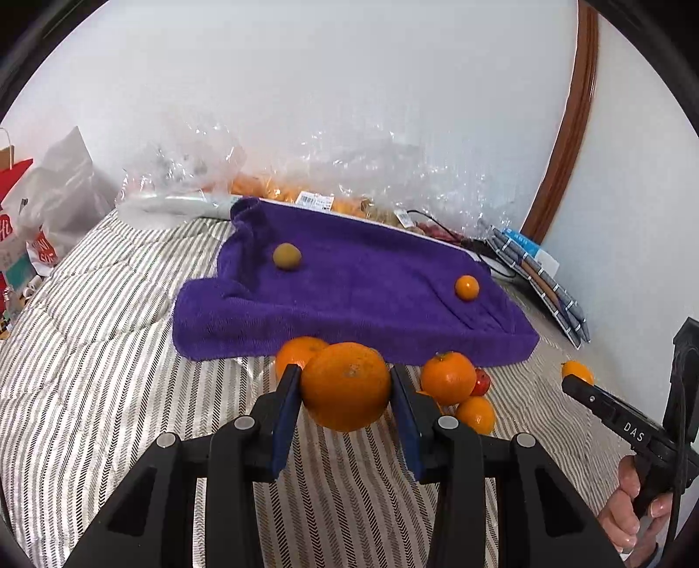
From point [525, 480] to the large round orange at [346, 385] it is 7.6 cm.
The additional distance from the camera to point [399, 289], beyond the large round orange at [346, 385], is 19.7 cm.
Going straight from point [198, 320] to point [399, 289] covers 21.7 cm.
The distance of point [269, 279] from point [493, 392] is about 23.6 cm.
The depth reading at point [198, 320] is 15.1 cm.
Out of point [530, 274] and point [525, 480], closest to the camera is point [525, 480].
